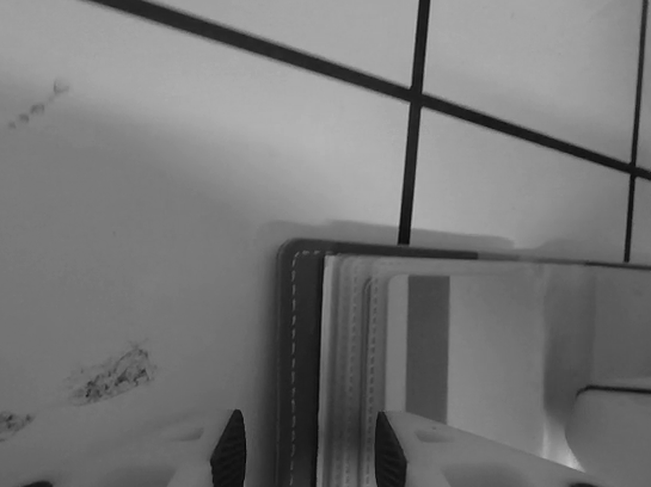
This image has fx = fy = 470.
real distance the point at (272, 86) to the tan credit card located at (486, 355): 0.085 m
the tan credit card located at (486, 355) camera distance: 0.124 m
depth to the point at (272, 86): 0.103 m
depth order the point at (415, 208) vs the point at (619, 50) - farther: the point at (619, 50)
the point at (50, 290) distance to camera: 0.081 m
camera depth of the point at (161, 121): 0.091 m
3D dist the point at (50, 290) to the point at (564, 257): 0.143 m
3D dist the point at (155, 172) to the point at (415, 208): 0.064 m
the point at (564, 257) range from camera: 0.152 m
